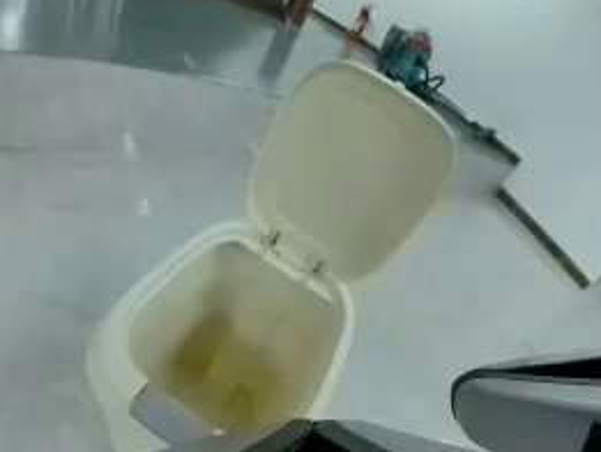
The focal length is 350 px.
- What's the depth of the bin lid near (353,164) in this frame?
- about 35.3 cm
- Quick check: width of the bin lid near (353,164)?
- about 18.3 cm
